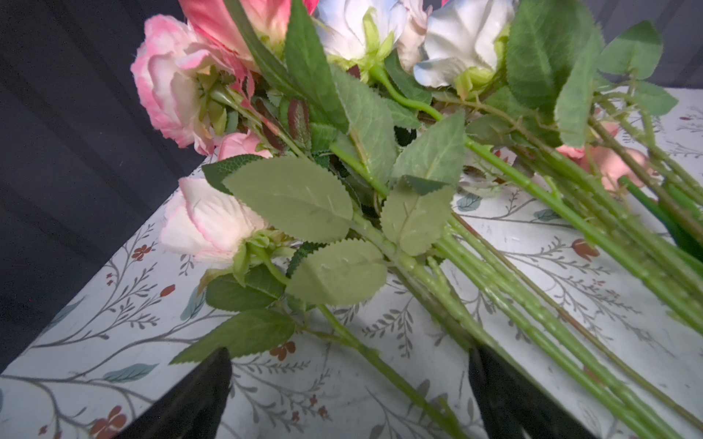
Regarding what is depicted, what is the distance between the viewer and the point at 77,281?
0.716ft

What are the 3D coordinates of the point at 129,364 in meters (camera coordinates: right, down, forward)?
(-0.128, 0.078, 0.141)

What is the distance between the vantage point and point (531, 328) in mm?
120

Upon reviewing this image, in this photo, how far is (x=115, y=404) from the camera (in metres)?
0.13

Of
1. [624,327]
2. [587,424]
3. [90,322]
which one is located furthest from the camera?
[90,322]

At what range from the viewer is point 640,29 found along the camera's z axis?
188 millimetres

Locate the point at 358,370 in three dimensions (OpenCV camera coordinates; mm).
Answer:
(4, 74, 130)

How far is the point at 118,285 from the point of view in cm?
17.3

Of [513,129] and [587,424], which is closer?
[587,424]

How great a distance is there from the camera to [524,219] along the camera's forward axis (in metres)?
0.18

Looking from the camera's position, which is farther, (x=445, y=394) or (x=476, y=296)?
(x=476, y=296)

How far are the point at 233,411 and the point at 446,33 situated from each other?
0.774ft

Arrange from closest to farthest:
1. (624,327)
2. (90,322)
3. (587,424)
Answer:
(587,424)
(624,327)
(90,322)

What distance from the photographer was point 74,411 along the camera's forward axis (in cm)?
12.9

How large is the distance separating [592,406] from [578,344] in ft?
0.10

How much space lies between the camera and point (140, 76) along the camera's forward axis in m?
0.13

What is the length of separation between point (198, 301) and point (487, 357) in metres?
0.17

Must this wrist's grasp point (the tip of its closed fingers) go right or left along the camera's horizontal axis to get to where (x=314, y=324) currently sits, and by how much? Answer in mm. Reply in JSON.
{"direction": "left", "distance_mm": 21}

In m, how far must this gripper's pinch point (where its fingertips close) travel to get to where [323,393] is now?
0.05

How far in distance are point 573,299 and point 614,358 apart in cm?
3.0

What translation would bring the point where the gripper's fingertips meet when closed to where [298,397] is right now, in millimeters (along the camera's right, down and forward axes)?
(-26, 34, 31)

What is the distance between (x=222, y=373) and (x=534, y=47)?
211 mm

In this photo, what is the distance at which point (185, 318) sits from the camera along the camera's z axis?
15.5cm

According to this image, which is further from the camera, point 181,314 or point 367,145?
point 181,314

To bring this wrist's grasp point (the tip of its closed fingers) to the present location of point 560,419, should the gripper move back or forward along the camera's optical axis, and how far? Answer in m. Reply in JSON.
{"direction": "back", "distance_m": 0.033}

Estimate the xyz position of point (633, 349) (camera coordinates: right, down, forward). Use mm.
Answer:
(146, 62, 127)

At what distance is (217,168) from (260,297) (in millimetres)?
77
